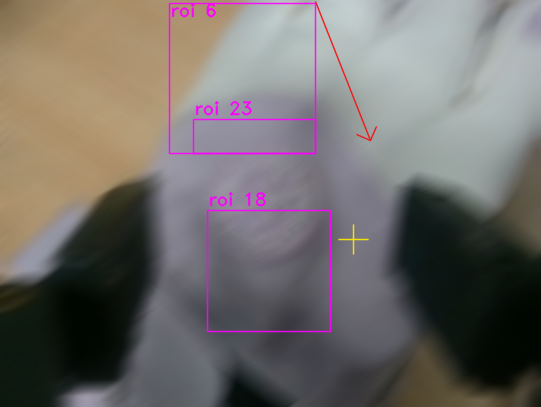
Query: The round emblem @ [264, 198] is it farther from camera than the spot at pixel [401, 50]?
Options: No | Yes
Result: No
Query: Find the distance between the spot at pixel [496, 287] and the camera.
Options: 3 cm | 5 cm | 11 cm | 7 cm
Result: 7 cm
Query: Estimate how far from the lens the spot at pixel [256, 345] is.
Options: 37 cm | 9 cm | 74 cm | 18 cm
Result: 9 cm
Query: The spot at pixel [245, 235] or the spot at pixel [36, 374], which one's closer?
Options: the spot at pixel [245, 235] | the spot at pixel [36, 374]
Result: the spot at pixel [36, 374]
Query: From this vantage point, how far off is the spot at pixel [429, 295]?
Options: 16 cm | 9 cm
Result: 9 cm
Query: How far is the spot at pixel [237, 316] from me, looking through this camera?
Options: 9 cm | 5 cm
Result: 9 cm
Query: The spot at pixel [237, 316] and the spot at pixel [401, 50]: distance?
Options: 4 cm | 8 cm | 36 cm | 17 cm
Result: 8 cm
